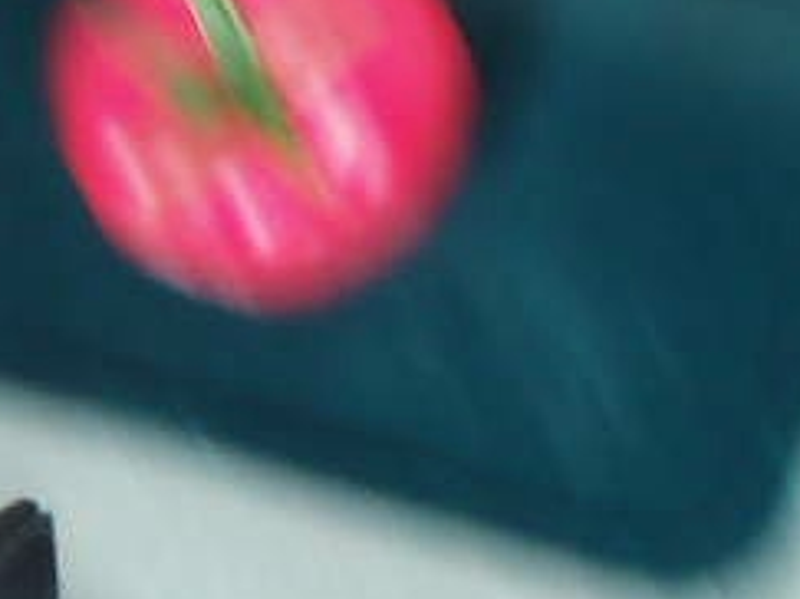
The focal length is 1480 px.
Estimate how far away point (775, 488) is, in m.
0.349
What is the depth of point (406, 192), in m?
0.292
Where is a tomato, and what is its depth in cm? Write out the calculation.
Position in the image: (265, 93)
Endpoints: (76, 183), (441, 1)
Size in the image = √((441 - 76)² + (183 - 1)²) = 408 px
Actual size ≈ 7.9 cm
Distance from the camera = focal length · actual size / size in the image = 1480 · 7.9 / 408 = 28.7 cm
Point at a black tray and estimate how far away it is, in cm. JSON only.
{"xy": [587, 373], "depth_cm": 34.7}
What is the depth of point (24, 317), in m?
0.336
